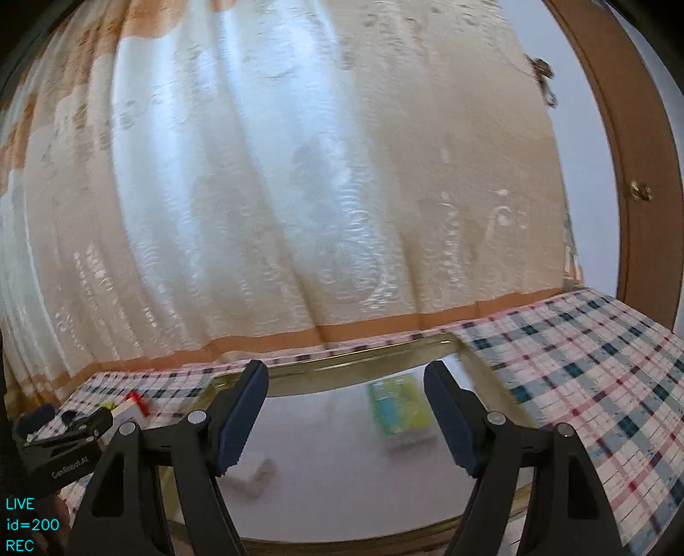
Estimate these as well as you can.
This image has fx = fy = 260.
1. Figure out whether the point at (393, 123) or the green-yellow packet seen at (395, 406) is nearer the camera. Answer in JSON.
{"answer": "green-yellow packet seen at (395, 406)"}
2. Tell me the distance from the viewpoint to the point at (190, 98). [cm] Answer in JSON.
{"answer_cm": 25.9}
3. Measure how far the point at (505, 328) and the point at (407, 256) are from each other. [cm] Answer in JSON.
{"answer_cm": 18.3}
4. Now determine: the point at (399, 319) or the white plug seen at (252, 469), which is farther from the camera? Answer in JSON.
{"answer": "point at (399, 319)"}
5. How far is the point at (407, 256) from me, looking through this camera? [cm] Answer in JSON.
{"answer_cm": 36.1}
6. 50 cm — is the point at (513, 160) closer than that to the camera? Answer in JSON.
{"answer": true}
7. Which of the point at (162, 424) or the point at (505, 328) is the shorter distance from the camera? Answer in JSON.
{"answer": "point at (162, 424)"}
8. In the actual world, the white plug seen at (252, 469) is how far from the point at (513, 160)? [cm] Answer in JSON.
{"answer_cm": 49.2}
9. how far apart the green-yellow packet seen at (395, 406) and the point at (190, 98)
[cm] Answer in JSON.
{"answer_cm": 48.1}
